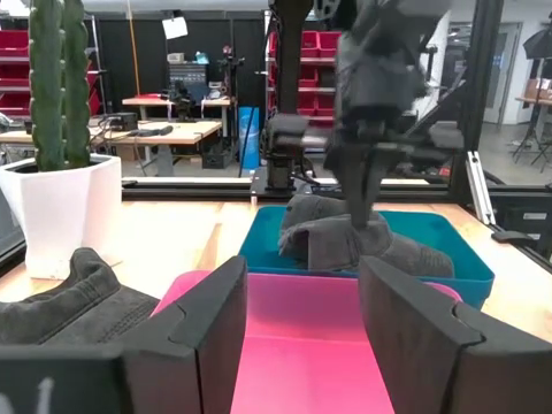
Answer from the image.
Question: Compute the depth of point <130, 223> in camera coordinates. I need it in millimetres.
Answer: Looks like 648 millimetres.

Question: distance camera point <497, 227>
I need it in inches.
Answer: 25.3 inches from the camera.

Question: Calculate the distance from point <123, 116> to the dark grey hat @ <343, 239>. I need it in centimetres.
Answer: Roughly 203.9 centimetres.

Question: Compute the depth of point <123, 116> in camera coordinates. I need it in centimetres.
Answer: It's 210.0 centimetres away.

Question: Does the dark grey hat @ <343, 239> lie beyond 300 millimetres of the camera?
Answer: yes

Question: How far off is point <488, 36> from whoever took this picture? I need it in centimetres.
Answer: 66.1 centimetres.

